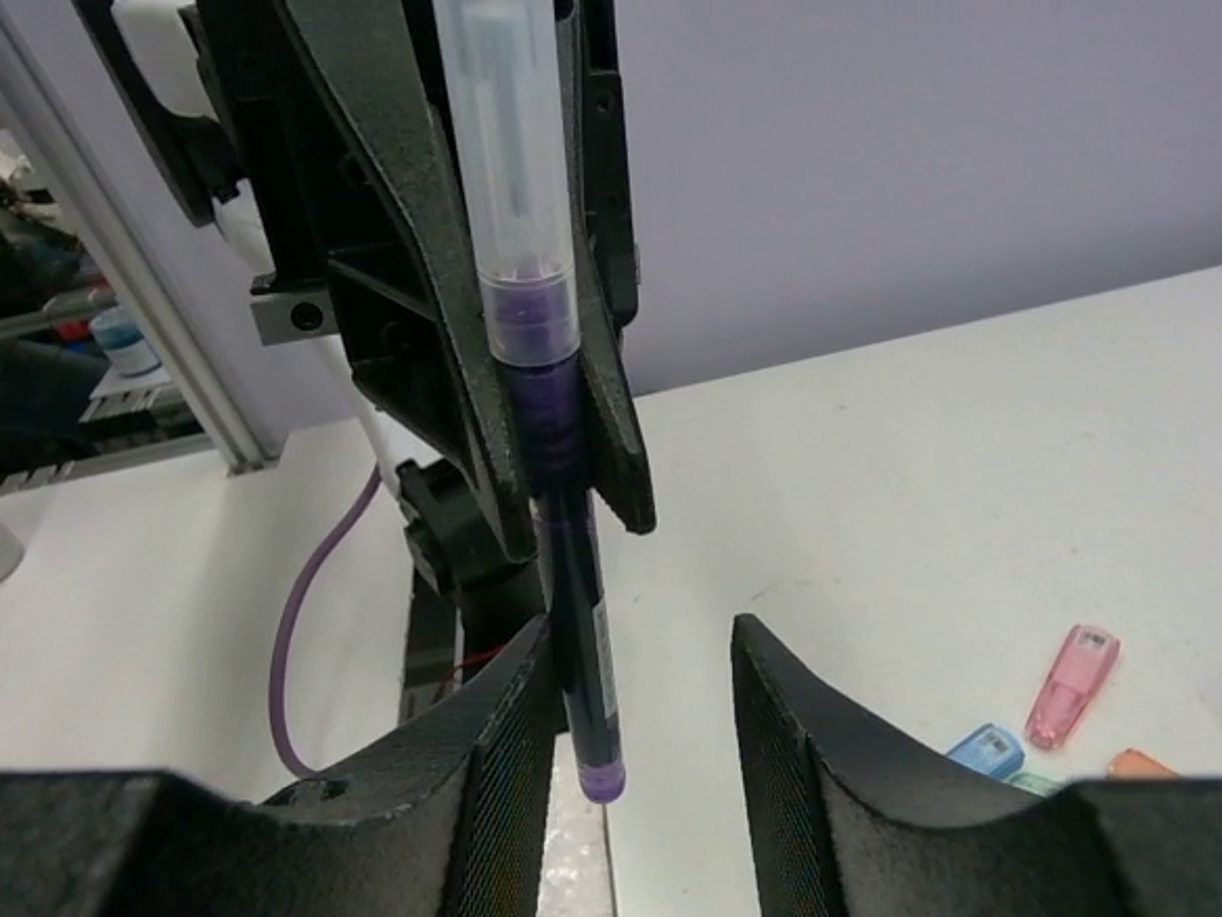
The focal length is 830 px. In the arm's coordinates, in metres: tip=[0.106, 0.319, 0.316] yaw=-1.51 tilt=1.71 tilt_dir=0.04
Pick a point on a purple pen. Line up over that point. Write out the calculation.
Purple pen: pixel (501, 61)
Where the gripper would land: (647, 614)
Error right in the image: about 0.002 m
Error up in the image: about -0.004 m
Image right, in the arm's axes = (cos(yaw), sin(yaw)) = (cos(-1.51), sin(-1.51)) = (0.061, -0.998)
Image up, in the arm's axes = (-sin(yaw), cos(yaw)) = (0.998, 0.061)
Move = error right * image right + error up * image up = 0.002 * (0.061, -0.998) + (-0.004) * (0.998, 0.061) = (-0.004, -0.002) m
Target = tip + move = (0.106, 0.319) + (-0.004, -0.002) = (0.102, 0.317) m
Distance to move = sqrt((-0.004)^2 + (-0.002)^2) = 0.004 m
Already lined up (within 0.02 m)? 0.004 < 0.02, so yes
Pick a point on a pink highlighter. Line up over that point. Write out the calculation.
Pink highlighter: pixel (1087, 658)
Where the gripper would land: (647, 614)
Error right in the image: about 0.197 m
Error up in the image: about 0.189 m, ignoring height (the point only appears below the landing spot because of the viewpoint)
Image right, in the arm's axes = (cos(yaw), sin(yaw)) = (cos(-1.51), sin(-1.51)) = (0.061, -0.998)
Image up, in the arm's axes = (-sin(yaw), cos(yaw)) = (0.998, 0.061)
Move = error right * image right + error up * image up = 0.197 * (0.061, -0.998) + 0.189 * (0.998, 0.061) = (0.201, -0.185) m
Target = tip + move = (0.106, 0.319) + (0.201, -0.185) = (0.307, 0.134) m
Distance to move = sqrt(0.201^2 + (-0.185)^2) = 0.273 m
Already lined up (within 0.02 m)? 0.273 >= 0.02, so no
